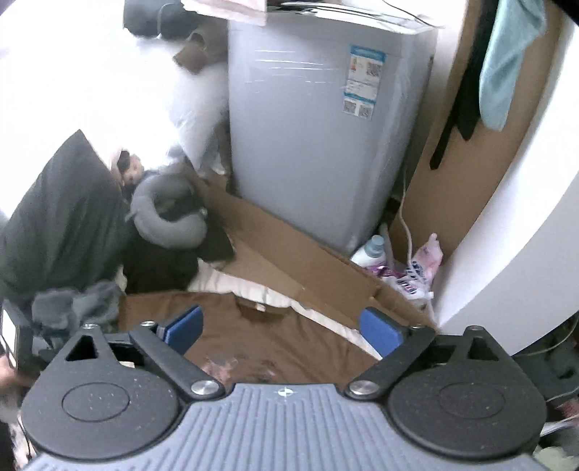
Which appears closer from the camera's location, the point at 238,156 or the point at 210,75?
the point at 210,75

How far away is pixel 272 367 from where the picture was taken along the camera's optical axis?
68.4 cm

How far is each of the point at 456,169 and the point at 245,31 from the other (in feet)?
2.15

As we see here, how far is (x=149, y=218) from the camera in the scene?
0.75 m

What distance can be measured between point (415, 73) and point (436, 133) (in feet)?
0.79

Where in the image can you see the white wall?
[525,217]

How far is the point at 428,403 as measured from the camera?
0.04 m

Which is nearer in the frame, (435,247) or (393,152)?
(393,152)

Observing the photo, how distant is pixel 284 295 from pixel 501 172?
0.76 m

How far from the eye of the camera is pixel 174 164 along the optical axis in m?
0.77

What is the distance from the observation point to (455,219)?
70.9cm

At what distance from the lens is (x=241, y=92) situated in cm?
60.0

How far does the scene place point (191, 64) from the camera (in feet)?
1.84

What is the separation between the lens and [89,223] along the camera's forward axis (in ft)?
2.17

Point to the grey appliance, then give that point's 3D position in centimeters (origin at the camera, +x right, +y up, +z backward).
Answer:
[325,126], at (8.7, 25.5, -53.8)

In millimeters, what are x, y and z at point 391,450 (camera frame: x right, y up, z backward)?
(19, -37, -36)

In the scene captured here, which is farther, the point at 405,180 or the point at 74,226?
the point at 405,180

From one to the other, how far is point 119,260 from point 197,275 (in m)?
0.28

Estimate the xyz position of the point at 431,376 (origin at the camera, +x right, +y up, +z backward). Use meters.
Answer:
(0.037, -0.033, -0.054)
